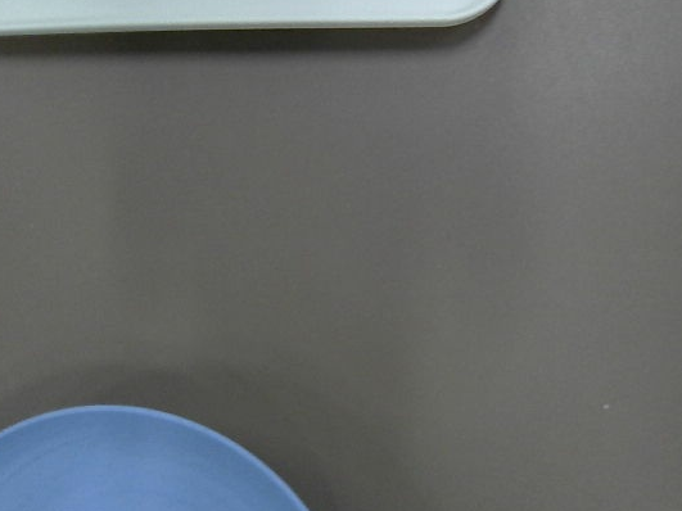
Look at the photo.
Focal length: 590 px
Checking: how far is the spot at pixel (188, 437) from the spot at pixel (496, 51), in mm? Reply in plain English. About 228 mm apart.
Find the real distance, not the image one, between the spot at pixel (50, 212) and the spot at pixel (244, 114). Give it in mm. Reply in plain English. Looks like 110 mm.
Depth to the spot at pixel (50, 212), please. Give it in mm. Reply in plain English. Somewhere near 303 mm.
How much distance separates the camera from the spot at pixel (188, 437), in mm? Reply in plain English. The spot at pixel (188, 437) sits about 266 mm away.
In three-dimensional space, how far apart are the spot at pixel (314, 383) and the spot at pixel (527, 120), in mm? Reply in plain English. 159 mm or so.
Along the viewing direction, how far away is the spot at pixel (244, 114), in mm? Reply in plain English. The depth is 294 mm.
Give me the range from the camera to the spot at pixel (496, 51). Give it in mm. Reply in plain English. It's roughly 281 mm from the lens.
